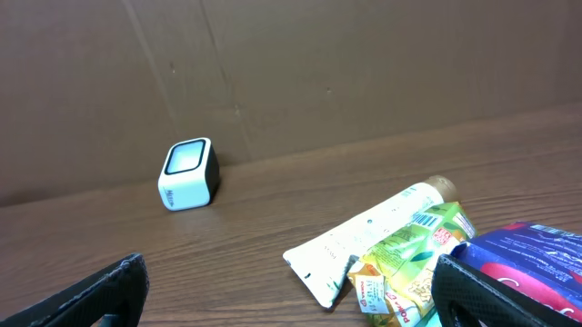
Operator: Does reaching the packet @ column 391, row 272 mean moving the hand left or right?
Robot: right
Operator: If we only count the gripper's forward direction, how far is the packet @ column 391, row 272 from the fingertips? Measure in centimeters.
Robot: 12.3 centimeters
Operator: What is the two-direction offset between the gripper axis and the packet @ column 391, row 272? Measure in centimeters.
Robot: 9.0 centimeters to the right, then 12.4 centimeters down
